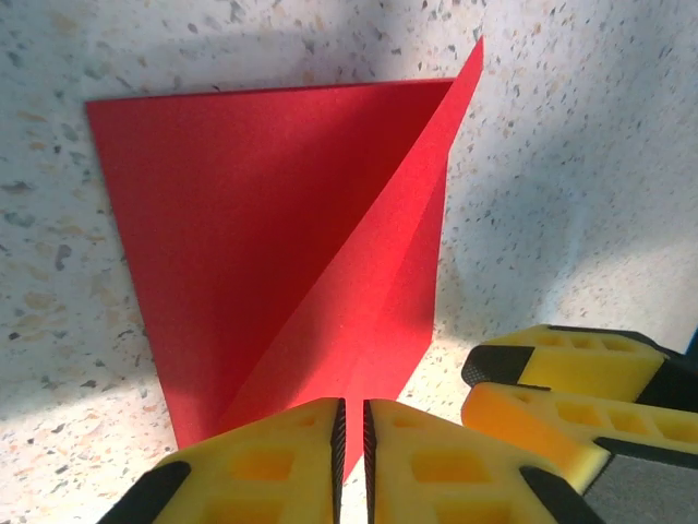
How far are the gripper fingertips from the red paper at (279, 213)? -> 5.0 cm
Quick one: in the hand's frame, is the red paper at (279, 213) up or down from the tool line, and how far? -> 3.7 cm up
